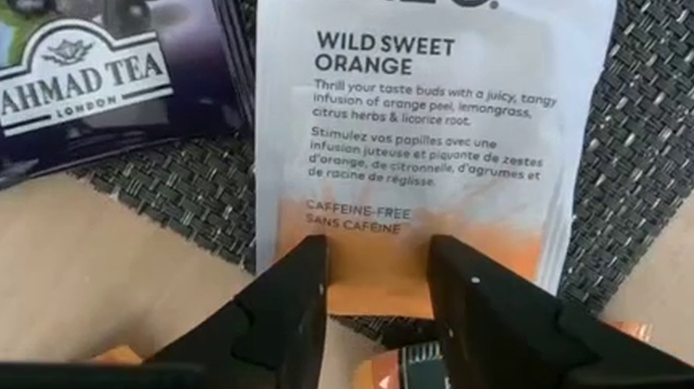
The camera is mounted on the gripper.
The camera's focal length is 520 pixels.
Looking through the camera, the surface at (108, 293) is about 4 in away.
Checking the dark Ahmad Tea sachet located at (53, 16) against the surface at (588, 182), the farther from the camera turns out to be the surface at (588, 182).
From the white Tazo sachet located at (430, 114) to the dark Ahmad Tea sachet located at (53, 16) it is 3 in.
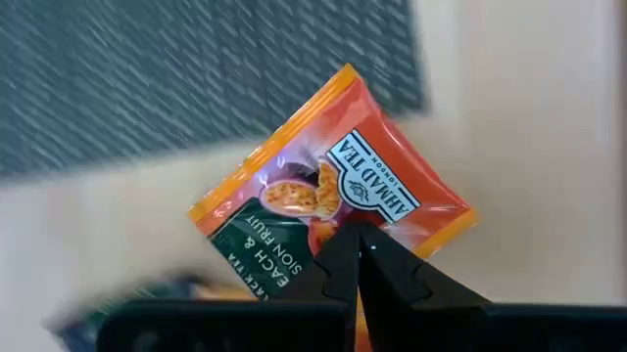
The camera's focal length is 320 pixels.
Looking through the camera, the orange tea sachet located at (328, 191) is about 4 in away.
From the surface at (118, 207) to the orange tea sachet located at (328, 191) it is 3 in.
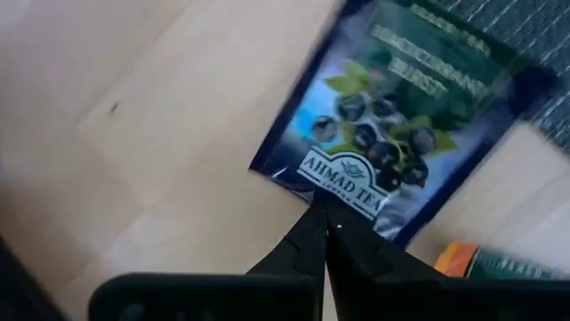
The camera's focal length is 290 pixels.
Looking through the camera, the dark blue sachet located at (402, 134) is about 4 in away.
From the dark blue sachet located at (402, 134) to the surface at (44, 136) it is 6 in.
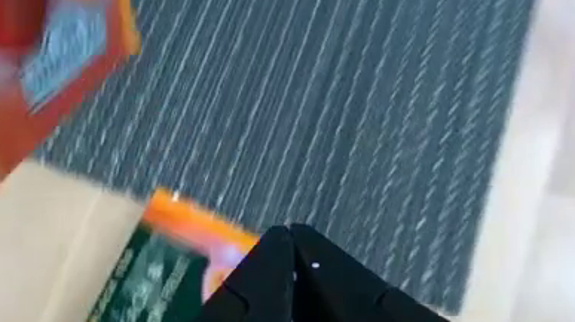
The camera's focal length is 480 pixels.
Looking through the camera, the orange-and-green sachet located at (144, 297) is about 6 in away.
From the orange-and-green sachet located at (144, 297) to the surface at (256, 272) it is 3 in.
